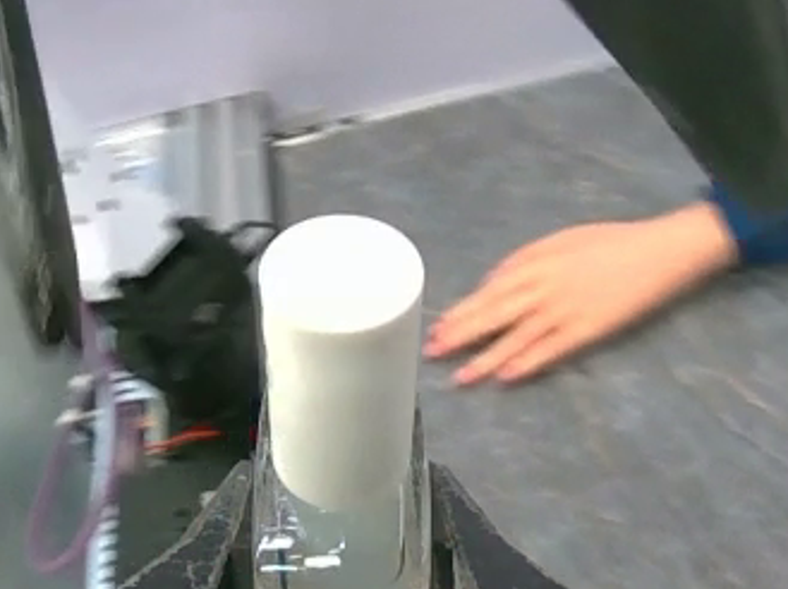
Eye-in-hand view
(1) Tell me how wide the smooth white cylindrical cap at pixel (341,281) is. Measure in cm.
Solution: approx. 1.5 centimetres
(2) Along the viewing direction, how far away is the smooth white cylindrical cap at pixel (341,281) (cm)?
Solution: approx. 8.5 centimetres
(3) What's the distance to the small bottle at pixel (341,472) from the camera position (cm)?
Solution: approx. 9.9 centimetres
